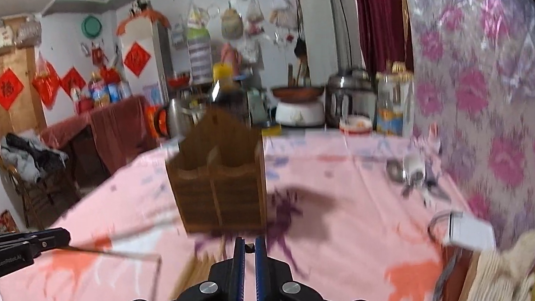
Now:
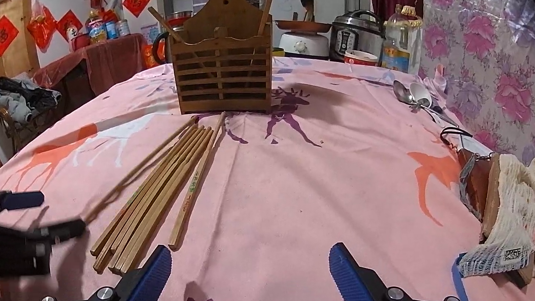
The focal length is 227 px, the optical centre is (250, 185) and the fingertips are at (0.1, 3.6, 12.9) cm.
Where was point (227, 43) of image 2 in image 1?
[220, 172]
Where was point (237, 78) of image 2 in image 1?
[233, 205]
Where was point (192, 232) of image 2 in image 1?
out of view
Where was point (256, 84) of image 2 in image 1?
[251, 211]
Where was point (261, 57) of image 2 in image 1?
[253, 186]
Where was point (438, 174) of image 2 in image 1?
[413, 292]
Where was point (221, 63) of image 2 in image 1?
[216, 192]
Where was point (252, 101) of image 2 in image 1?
[248, 226]
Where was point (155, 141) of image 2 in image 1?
[166, 270]
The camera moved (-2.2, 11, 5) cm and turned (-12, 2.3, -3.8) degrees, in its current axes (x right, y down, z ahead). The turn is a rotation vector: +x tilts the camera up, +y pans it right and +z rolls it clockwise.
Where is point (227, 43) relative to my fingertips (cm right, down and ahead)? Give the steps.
Match in image 1: (220, 172)
Lens distortion: too large to triangulate
Depth ≈ 26.5 cm
Right of the camera ≈ -3.2 cm
Down from the camera ≈ -19.4 cm
From the fingertips = (right, down, depth) - fingertips = (-3.2, -19.4, 26.5) - (0.1, 3.6, 12.9) = (-3.3, -23.0, 13.6) cm
Would the fingertips close on that exact spot? no
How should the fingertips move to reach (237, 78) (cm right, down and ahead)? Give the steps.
Match in image 1: (233, 205)
Lens distortion: too large to triangulate
Depth ≈ 29.8 cm
Right of the camera ≈ -1.9 cm
Down from the camera ≈ -15.3 cm
From the fingertips = (right, down, depth) - fingertips = (-1.9, -15.3, 29.8) - (0.1, 3.6, 12.9) = (-2.0, -18.9, 16.9) cm
Would the fingertips close on that exact spot? no
